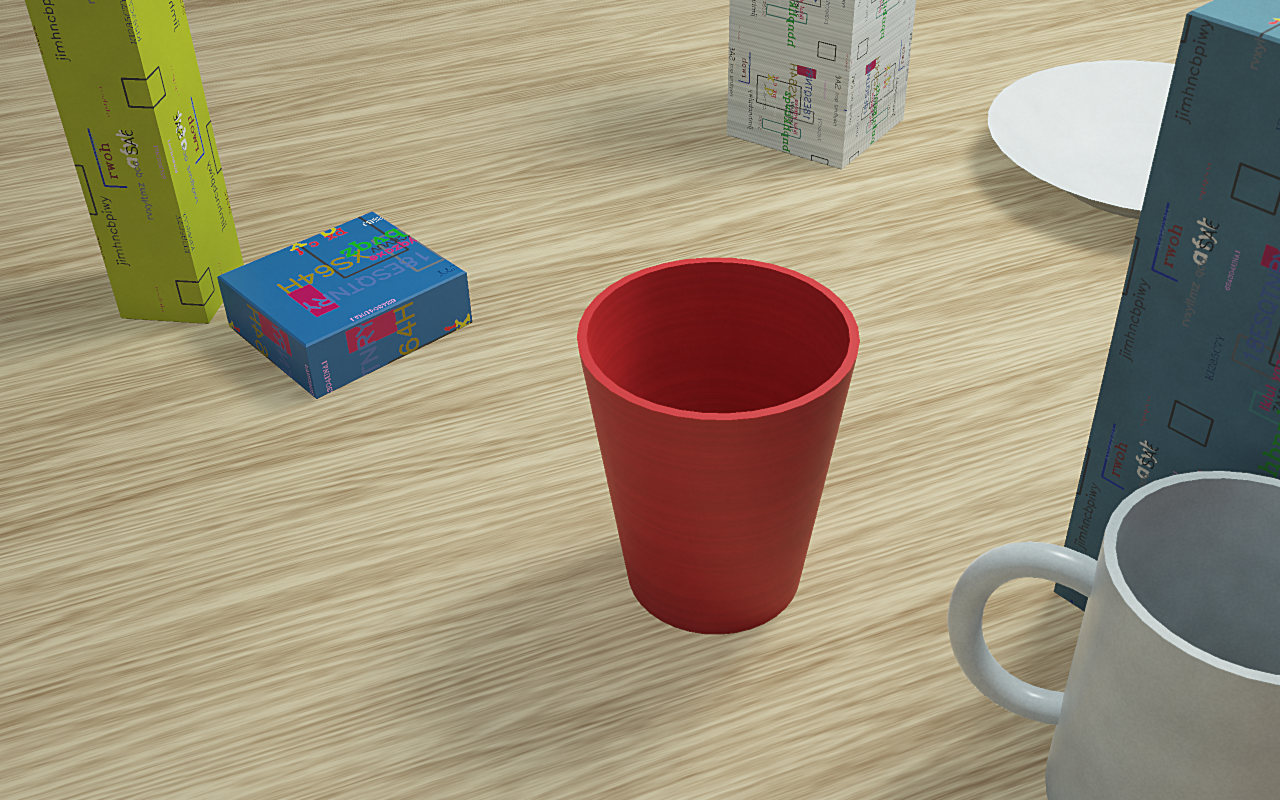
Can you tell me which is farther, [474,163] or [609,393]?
[474,163]

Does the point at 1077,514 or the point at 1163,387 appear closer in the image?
the point at 1163,387

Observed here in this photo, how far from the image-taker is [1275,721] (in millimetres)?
330

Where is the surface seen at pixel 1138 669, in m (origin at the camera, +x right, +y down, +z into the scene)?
(0.125, 0.067, 0.346)

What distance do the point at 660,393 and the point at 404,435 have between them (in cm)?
12.7

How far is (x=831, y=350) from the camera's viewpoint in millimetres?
444

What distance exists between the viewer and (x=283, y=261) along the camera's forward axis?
0.607 m

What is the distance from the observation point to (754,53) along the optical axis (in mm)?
714

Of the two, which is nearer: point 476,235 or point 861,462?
point 861,462

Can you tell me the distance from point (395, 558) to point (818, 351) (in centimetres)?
17.0

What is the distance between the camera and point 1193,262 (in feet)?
1.245

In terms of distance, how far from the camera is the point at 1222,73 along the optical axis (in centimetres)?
35.0

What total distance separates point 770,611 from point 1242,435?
0.159 meters

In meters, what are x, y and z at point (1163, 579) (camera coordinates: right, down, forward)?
(0.152, 0.052, 0.403)

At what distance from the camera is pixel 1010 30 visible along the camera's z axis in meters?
0.856

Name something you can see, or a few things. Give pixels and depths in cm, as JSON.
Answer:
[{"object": "cup", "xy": [716, 474], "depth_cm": 40.9}]

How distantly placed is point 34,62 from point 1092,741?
746mm

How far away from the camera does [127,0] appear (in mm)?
528
